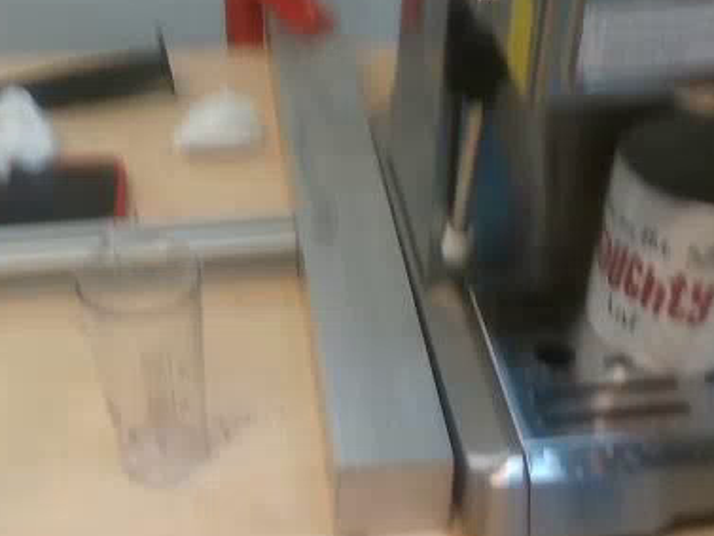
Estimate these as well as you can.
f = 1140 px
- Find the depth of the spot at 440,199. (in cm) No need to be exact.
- 53 centimeters
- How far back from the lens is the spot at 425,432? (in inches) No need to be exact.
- 19 inches
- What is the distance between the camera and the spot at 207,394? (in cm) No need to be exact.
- 57 centimeters
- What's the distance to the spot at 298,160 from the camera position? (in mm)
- 648 millimeters
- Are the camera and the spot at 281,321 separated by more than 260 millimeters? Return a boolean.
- true
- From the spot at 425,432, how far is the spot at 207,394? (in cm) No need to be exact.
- 13 centimeters
